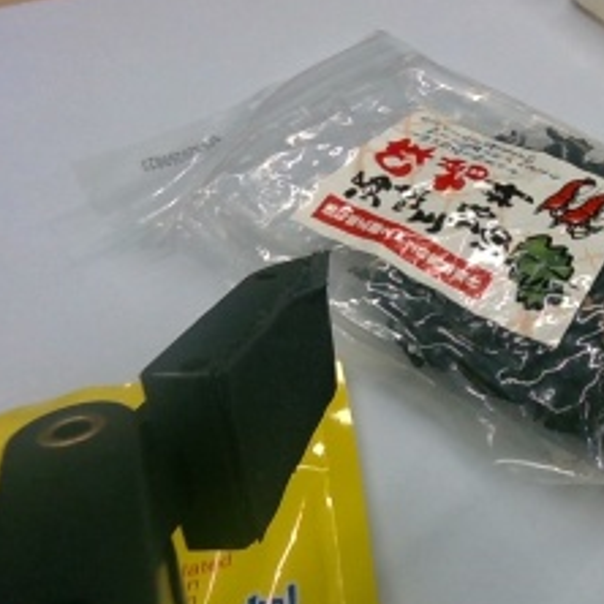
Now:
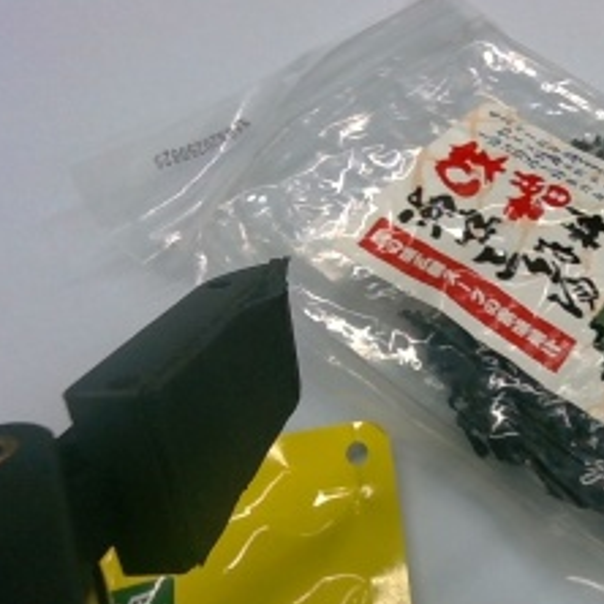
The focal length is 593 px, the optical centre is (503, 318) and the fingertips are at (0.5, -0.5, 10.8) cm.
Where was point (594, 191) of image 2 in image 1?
[508, 168]
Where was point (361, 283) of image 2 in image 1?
[314, 243]
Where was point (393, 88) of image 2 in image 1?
[339, 104]
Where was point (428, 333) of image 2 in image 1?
[370, 276]
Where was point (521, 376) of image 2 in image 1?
[448, 303]
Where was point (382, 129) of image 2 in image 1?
[329, 133]
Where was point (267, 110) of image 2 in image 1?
[234, 128]
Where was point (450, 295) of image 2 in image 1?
[387, 246]
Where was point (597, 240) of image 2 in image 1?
[510, 201]
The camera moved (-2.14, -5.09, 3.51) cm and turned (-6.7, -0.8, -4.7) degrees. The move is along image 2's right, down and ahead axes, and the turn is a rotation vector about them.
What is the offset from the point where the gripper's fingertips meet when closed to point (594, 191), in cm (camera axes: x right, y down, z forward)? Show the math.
Match in image 1: (508, 168)
Lens distortion: small
With the camera's turn undone = (508, 168) rotated by (6.7, 0.8, 4.7) degrees = (532, 93)
Parallax in y = 93 − 191 = -98 px
Pixels from centre = 93 − 318 = -225 px
Depth = (focal length × move down − pixels from centre × move ahead) / parallax = (593 × (-5.09) − (-225) × 3.51) / (-98) = (-3018.37 − (-789.75)) / (-98) = -2228.62 / (-98) = 22.7 cm
Right of the camera = (x − centre x) × depth / focal length = (594 − 503) × 22.7 / 593 = 3.5 cm
Down from the camera = (y − centre y) × depth / focal length = (191 − 318) × 22.7 / 593 = -4.9 cm
Offset = (right, down, depth) − fingertips = (3.5, -4.9, 22.7) − (0.5, -0.5, 10.8) = (3.0, -4.4, 11.9) cm
Is that point where the fingertips would close? no
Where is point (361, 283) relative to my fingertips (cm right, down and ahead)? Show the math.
Match in image 1: (314, 243)
Lens distortion: small
With the camera's turn undone = (314, 243) rotated by (6.7, 0.8, 4.7) degrees = (329, 156)
Parallax in y = 156 − 283 = -127 px
Pixels from centre = 156 − 318 = -162 px
Depth = (focal length × move down − pixels from centre × move ahead) / parallax = (593 × (-5.09) − (-162) × 3.51) / (-127) = (-3018.37 − (-568.62)) / (-127) = -2449.75 / (-127) = 19.3 cm
Right of the camera = (x − centre x) × depth / focal length = (361 − 503) × 19.3 / 593 = -4.6 cm
Down from the camera = (y − centre y) × depth / focal length = (283 − 318) × 19.3 / 593 = -1.1 cm
Offset = (right, down, depth) − fingertips = (-4.6, -1.1, 19.3) − (0.5, -0.5, 10.8) = (-5.1, -0.6, 8.5) cm
Is that point where the fingertips would close? no
